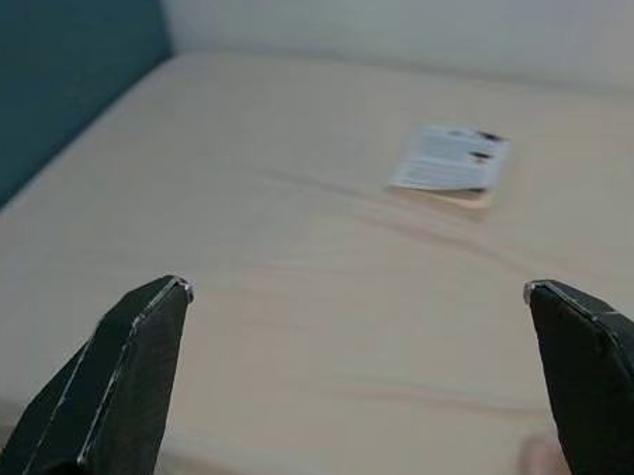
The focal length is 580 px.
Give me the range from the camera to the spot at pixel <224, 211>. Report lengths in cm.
about 84.4 centimeters
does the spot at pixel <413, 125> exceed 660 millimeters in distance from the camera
yes
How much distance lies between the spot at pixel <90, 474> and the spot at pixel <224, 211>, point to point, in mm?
about 786 millimeters
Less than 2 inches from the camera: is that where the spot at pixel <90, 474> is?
no
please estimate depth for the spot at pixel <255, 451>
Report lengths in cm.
about 57.7 centimeters
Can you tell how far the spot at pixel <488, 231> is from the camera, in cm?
about 78.2 centimeters
